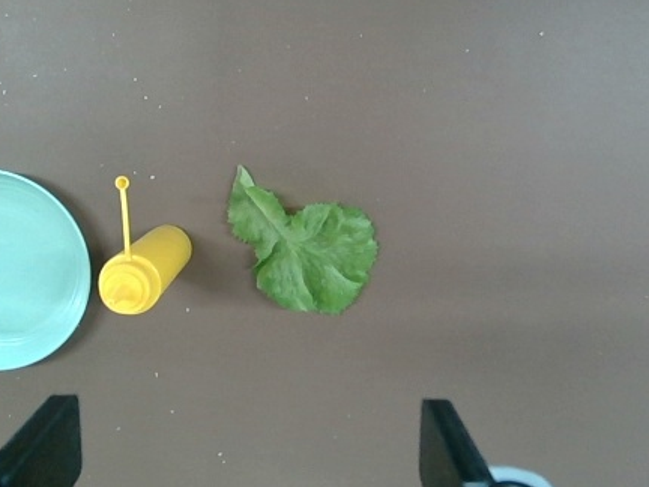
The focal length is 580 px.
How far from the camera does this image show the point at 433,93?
0.557 meters

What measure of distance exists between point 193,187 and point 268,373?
204 mm

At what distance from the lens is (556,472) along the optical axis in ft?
2.090

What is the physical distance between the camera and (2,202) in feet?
1.792

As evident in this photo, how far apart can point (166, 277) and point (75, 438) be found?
0.317 meters

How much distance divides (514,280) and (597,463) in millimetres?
219

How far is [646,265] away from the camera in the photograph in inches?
23.63

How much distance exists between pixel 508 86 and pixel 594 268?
0.202 meters

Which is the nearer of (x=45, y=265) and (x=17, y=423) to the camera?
(x=45, y=265)

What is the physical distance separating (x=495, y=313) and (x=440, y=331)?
5.7 centimetres

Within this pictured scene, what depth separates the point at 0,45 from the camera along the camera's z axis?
0.527 meters

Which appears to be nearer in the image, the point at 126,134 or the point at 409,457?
the point at 126,134

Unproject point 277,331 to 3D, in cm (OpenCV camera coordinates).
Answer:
(-4.9, 8.8, 59.4)

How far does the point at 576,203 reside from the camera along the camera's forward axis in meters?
0.585

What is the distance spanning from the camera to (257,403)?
0.607m

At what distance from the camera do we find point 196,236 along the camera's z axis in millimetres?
572

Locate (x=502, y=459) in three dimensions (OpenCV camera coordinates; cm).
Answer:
(18.5, 22.4, 63.1)

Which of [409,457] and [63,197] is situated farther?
[409,457]

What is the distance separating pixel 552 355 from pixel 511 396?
5.9 cm

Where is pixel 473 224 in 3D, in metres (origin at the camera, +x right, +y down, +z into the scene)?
(0.147, -0.019, 0.584)

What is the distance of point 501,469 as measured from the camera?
0.628 meters
